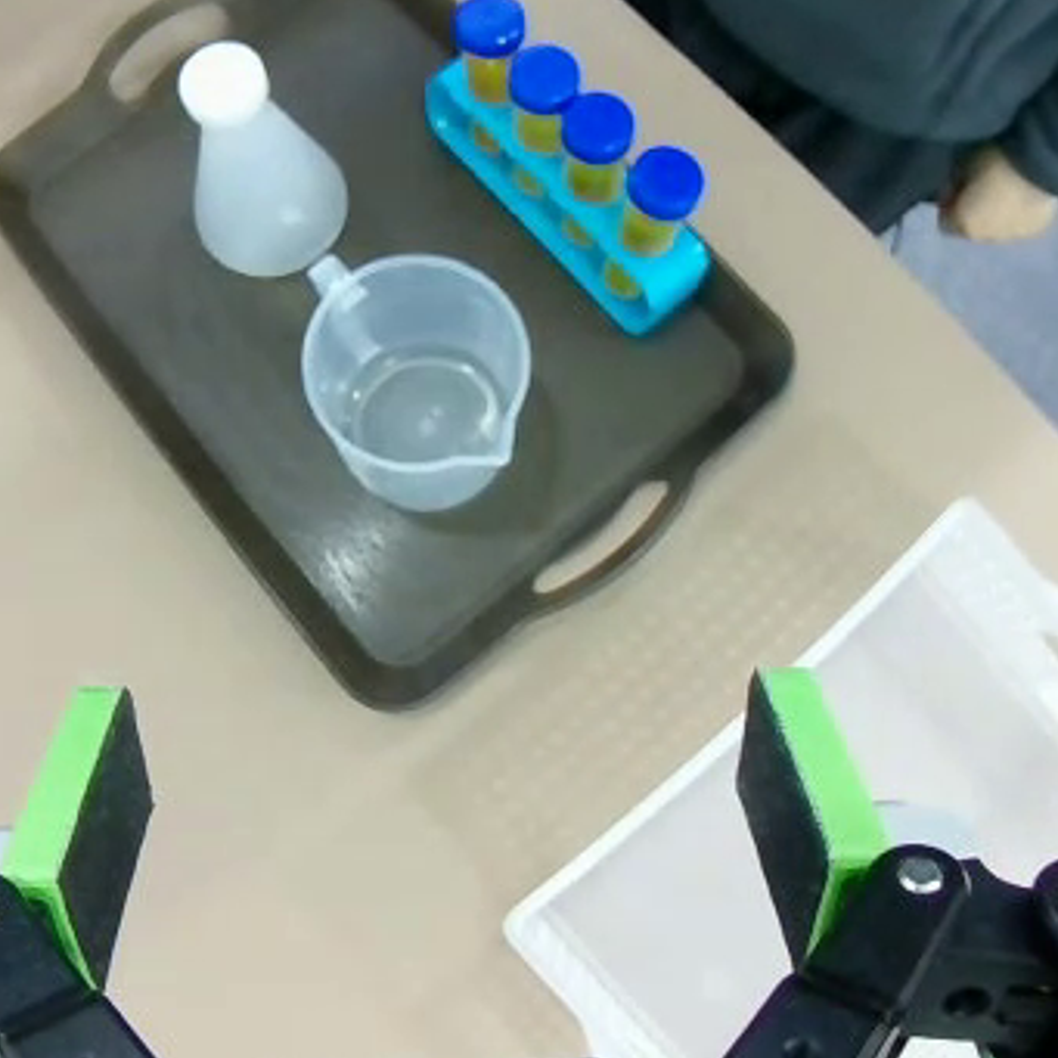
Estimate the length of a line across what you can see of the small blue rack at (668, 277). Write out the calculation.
Actual size ≈ 17.5 cm
Opposite edges: (446, 69), (681, 304)
Apparent size = √((681 - 446)² + (304 - 69)²) = 332 px
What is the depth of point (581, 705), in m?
0.54
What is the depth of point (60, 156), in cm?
63.5
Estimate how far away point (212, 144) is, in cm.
51.0
